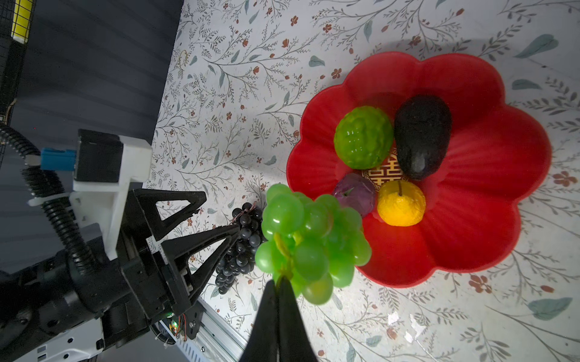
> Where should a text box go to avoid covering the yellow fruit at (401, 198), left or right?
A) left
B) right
A)
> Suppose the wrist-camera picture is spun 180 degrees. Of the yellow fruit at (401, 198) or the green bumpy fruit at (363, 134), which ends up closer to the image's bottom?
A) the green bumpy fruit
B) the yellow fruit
A)
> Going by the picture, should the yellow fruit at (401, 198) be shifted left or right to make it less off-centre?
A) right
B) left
B)
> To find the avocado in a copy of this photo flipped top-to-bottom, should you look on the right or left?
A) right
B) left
A)
